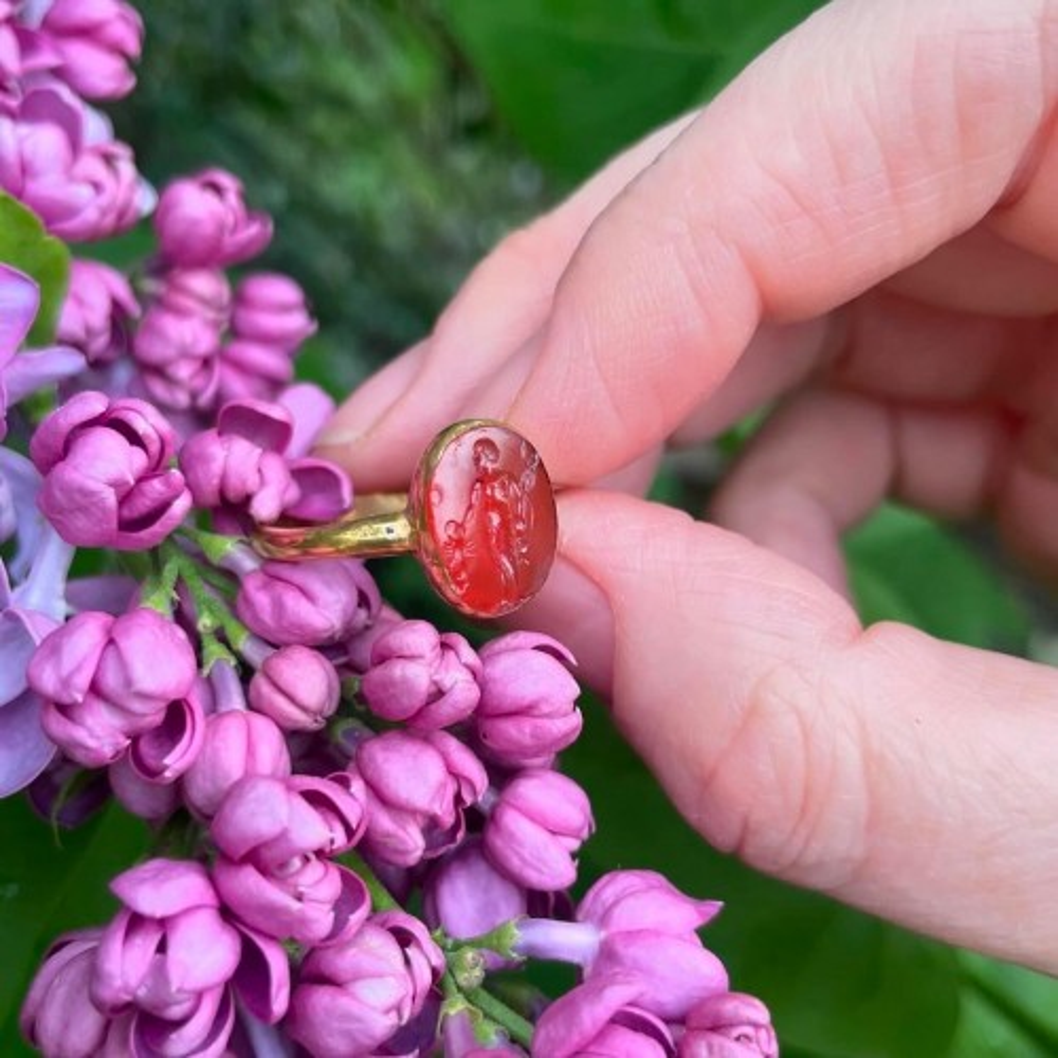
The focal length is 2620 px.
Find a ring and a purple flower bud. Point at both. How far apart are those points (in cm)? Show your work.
Ring: at (451, 521), depth ≈ 17.9 cm
Purple flower bud: at (290, 858), depth ≈ 16.7 cm
Difference in the image plane ≈ 2.4 cm
Depth difference = 17.9 - 16.7 = 1.2 cm
Total distance = √(difference in the image plane² + depth difference²) = √(2.4² + 1.2²) = 2.7 cm
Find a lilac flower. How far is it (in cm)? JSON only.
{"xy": [635, 940], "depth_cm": 17.7}
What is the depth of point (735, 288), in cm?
20.8
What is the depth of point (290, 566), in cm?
18.2
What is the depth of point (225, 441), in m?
0.186
